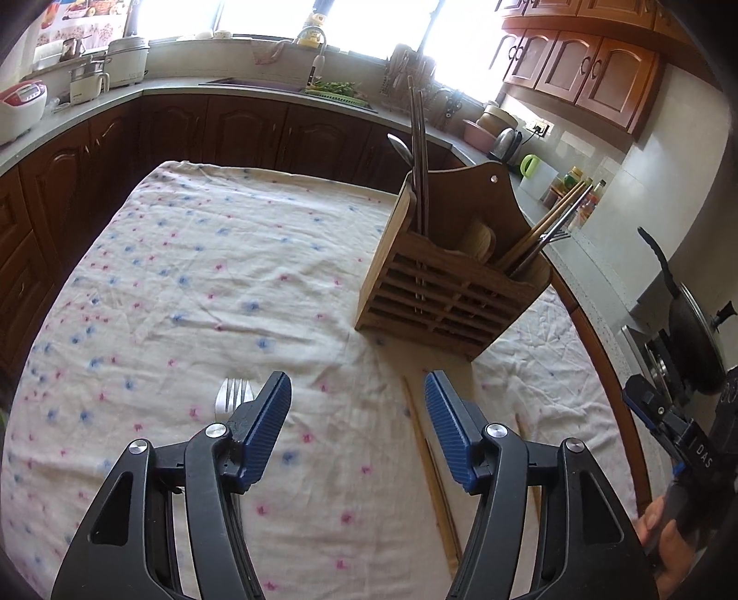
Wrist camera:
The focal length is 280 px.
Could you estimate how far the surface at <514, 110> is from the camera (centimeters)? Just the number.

132.5

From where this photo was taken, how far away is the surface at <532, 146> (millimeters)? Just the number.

1196

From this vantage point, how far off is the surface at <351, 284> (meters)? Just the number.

0.317

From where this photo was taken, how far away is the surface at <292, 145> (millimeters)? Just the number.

1052

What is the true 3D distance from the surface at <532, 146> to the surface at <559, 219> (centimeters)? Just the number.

149.5

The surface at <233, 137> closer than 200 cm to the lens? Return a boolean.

True

